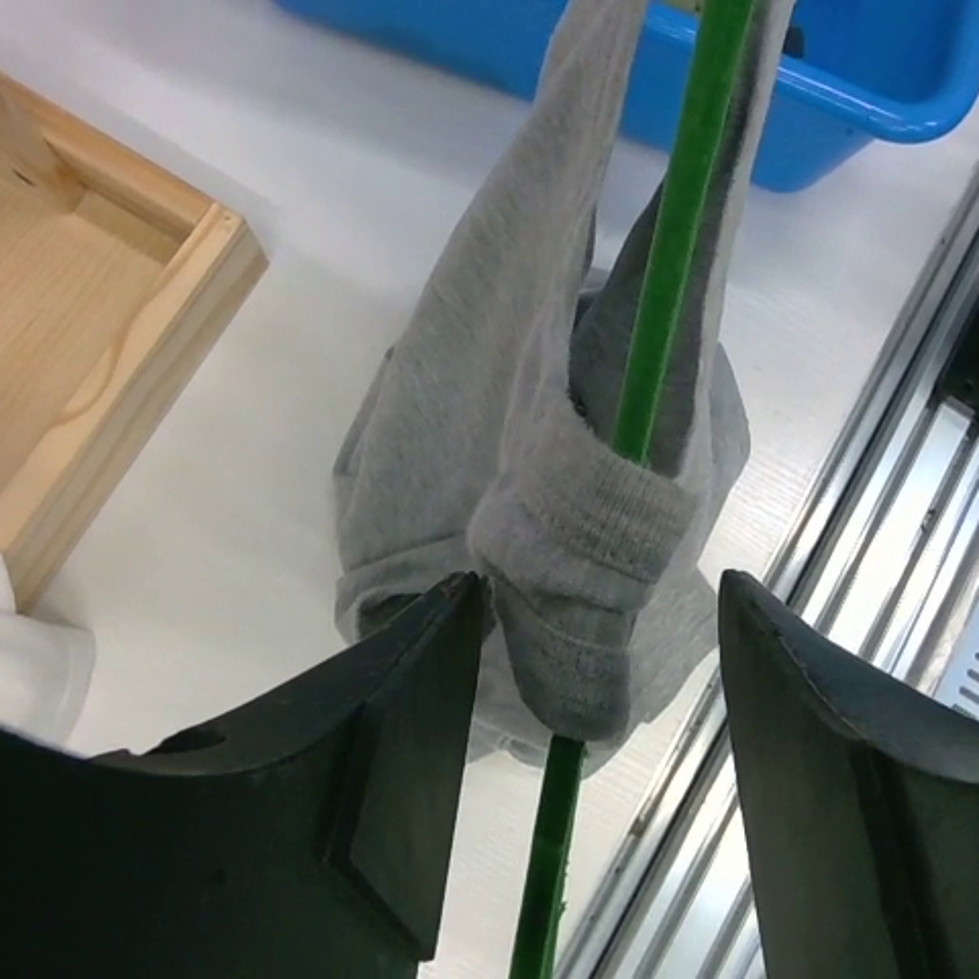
the blue bin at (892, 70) forward offset from the gripper tips along the gripper's pointing direction = 35 cm
the blue bin left/right from fingers = right by 15 cm
